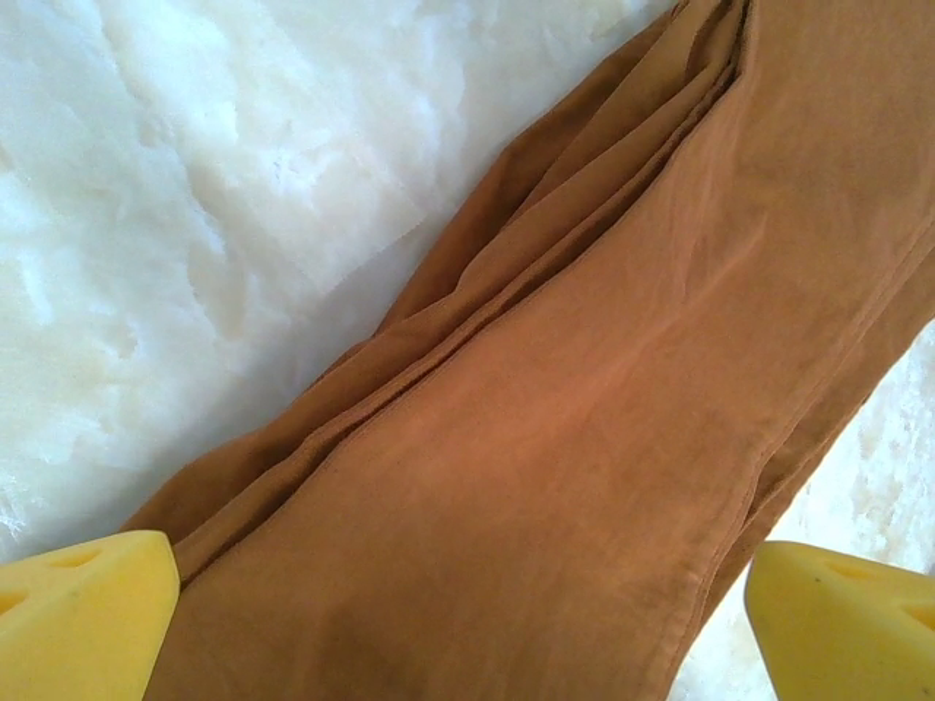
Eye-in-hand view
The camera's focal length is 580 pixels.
**Question:** Straight-line distance, gripper fingertips to the cloth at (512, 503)?
**Answer:** 5.3 inches

